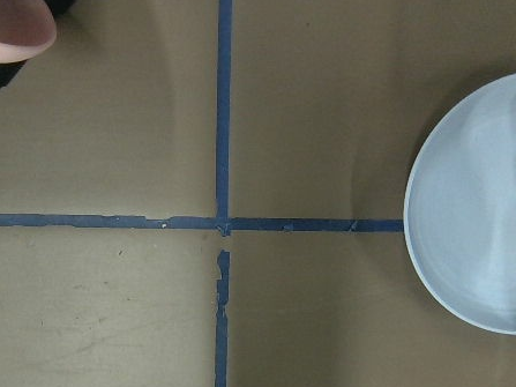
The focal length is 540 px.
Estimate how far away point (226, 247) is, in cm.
43.6
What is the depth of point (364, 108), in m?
0.414
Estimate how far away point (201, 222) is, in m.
0.432
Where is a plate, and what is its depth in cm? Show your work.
Position in the image: (464, 229)
Opposite edges: (481, 327), (490, 83)
Size in pixels = √((490 − 481)² + (327 − 83)²) = 244 px
Physical size ≈ 18.2 cm
Distance = focal length × physical size / size in pixels = 540 × 18.2 / 244 = 40.3 cm
